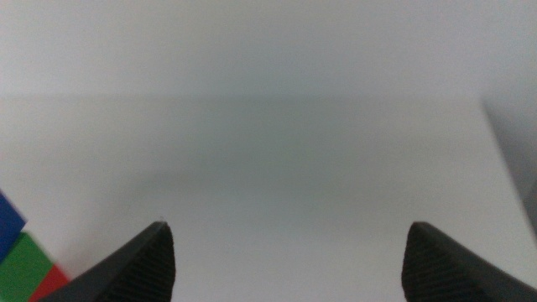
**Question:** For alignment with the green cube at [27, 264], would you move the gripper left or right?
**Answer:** Left

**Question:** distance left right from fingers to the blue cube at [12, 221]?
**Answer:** Left 215 millimetres

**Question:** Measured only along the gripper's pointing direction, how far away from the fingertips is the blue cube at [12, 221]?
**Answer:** Around 168 millimetres

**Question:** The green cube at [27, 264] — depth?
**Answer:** Around 316 millimetres

